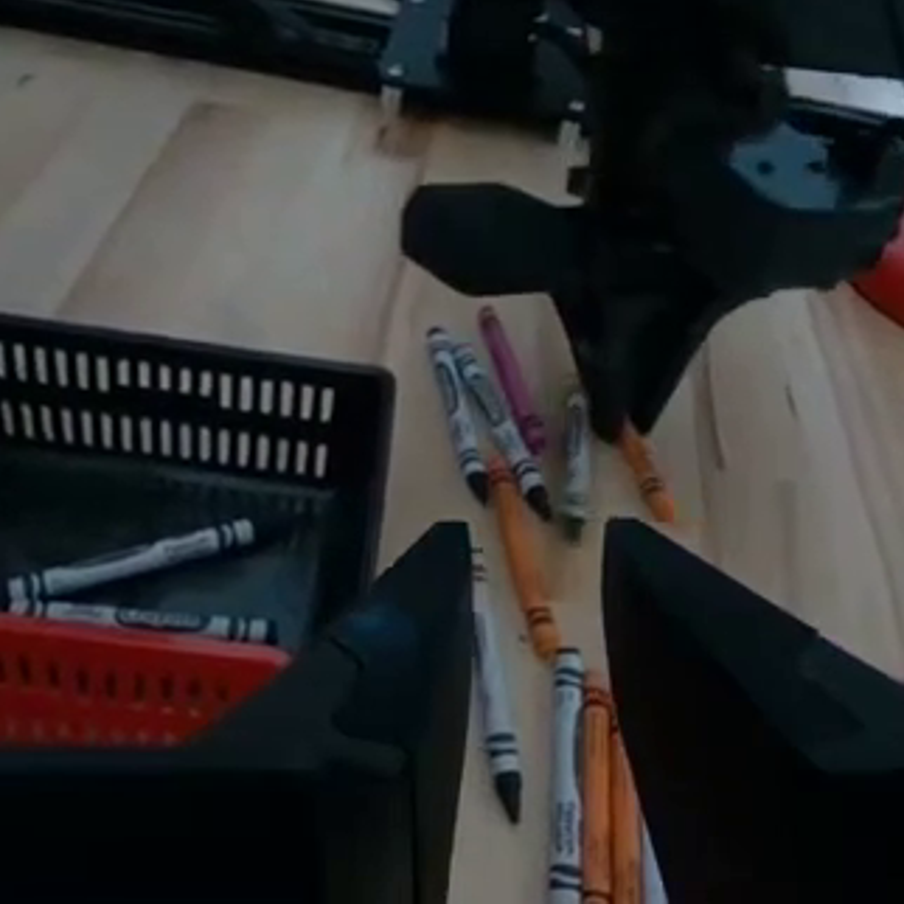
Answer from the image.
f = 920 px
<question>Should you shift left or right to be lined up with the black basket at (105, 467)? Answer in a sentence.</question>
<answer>To center on the black basket at (105, 467), the arm must translate left.</answer>
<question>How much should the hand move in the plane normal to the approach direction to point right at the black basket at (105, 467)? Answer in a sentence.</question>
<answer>It's 0.133 m left and 0.080 m down in the gripper's frame.</answer>
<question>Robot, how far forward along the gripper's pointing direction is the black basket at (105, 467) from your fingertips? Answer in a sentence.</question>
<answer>Counting only the direction the gripper points, the black basket at (105, 467) is ahead of the jaw tips by 0.200 m.</answer>
